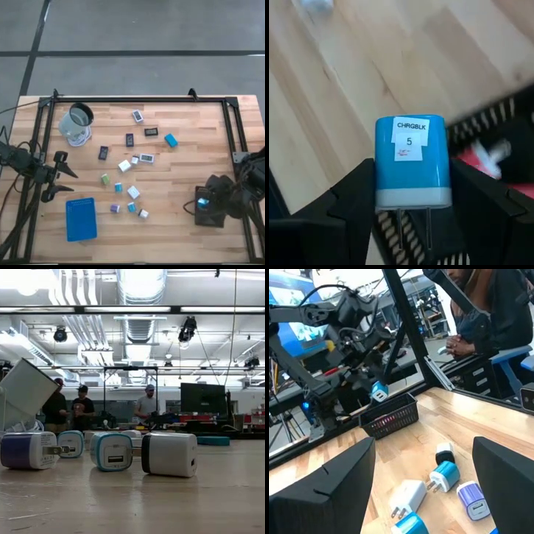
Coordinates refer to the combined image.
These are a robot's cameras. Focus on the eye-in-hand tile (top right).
[INFO] depth to point (506, 228) (millimeters): 62
[INFO] depth to the blue charger block seen at (410, 165) (millimeters): 102
[INFO] depth to point (445, 110) (millimeters): 224
[INFO] depth to point (485, 17) (millimeters): 211
[INFO] depth to point (413, 124) (millimeters): 109
[INFO] depth to point (481, 240) (millimeters): 76
